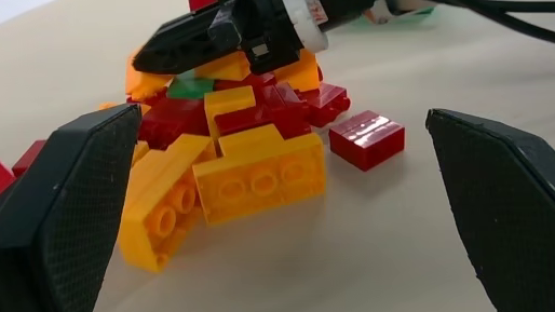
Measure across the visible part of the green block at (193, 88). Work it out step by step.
Real size ≈ 2.8 cm
Edge pixels: (168, 88), (213, 88)
Apparent size = 213 - 168 = 45 px
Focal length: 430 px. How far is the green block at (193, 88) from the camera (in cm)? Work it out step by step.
Distance from the camera = focal length * real size / apparent size = 430 * 2.8 / 45 = 26.8 cm
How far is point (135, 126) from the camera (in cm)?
10.0
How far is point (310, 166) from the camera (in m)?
0.204
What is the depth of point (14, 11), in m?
0.680
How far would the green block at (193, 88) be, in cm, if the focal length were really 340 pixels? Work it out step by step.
Distance from the camera = focal length * real size / apparent size = 340 * 2.8 / 45 = 21.2 cm
